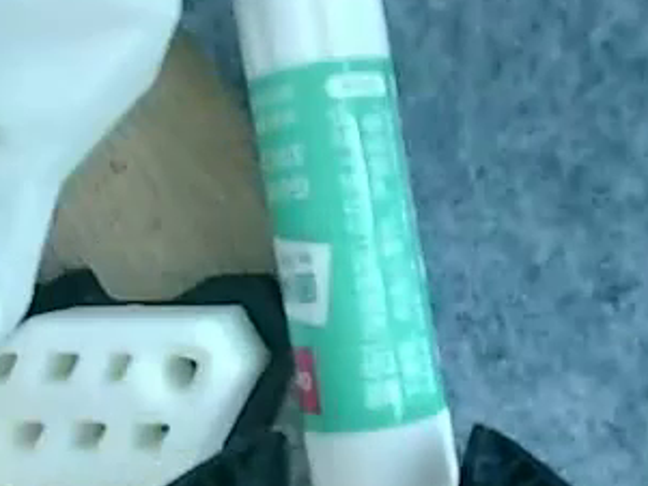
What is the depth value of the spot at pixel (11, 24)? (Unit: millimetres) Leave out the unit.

105

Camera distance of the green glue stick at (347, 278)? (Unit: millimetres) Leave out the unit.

127

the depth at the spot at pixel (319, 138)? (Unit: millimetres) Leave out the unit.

127

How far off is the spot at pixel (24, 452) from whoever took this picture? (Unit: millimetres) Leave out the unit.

135

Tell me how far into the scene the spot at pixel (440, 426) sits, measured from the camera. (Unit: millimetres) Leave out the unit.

130

